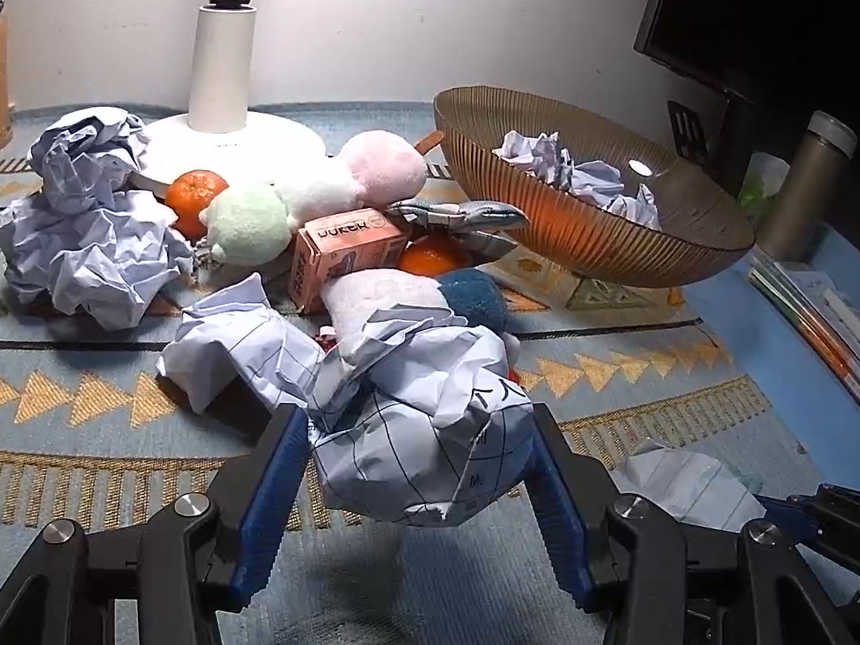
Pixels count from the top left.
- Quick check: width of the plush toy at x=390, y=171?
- 3.3cm
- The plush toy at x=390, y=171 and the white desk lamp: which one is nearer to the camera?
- the plush toy
